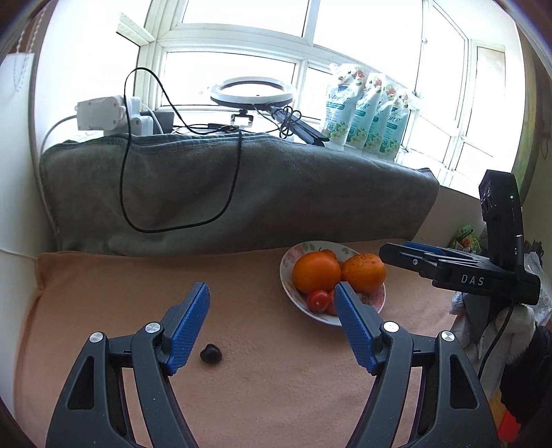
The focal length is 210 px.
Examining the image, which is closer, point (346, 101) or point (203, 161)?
point (203, 161)

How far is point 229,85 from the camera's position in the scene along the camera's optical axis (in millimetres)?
550

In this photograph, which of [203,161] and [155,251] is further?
[155,251]

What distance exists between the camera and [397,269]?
1.281ft

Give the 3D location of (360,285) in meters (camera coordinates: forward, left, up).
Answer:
(0.283, -0.128, -0.082)

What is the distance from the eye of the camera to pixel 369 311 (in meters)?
0.085

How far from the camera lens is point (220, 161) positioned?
0.262 meters

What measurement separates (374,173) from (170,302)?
386mm

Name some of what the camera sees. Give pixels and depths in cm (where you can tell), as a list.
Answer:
- peach-covered tabletop (242, 396): 17.5 cm
- floral plate (288, 265): 33.0 cm
- bright white-framed window (242, 40)
- grey blanket (242, 193): 29.0 cm
- peach blanket (242, 379): 19.3 cm

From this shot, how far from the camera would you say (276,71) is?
0.840m

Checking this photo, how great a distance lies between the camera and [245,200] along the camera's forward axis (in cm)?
29.2

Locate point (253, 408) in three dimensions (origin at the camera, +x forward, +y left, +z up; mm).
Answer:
(164, 20, -190)

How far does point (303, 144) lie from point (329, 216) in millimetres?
130

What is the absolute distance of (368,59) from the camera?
2.754 ft

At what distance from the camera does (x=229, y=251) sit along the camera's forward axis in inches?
13.21

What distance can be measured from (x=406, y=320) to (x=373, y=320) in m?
0.296

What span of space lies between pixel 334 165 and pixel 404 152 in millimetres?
1332
